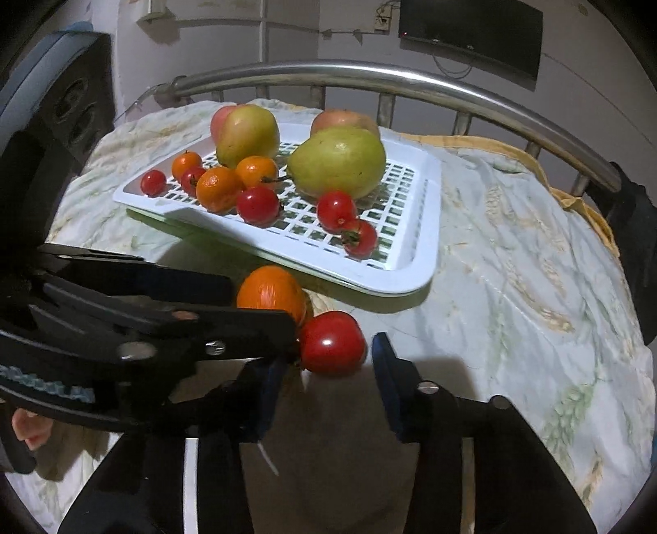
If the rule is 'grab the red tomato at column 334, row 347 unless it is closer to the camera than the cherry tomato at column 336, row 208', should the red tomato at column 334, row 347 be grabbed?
no
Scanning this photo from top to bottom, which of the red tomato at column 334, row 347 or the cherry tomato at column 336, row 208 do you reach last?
the red tomato
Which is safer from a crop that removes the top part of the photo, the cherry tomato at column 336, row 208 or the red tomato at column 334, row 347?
the red tomato
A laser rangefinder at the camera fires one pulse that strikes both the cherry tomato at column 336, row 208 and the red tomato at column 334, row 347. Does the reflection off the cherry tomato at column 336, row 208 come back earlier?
no
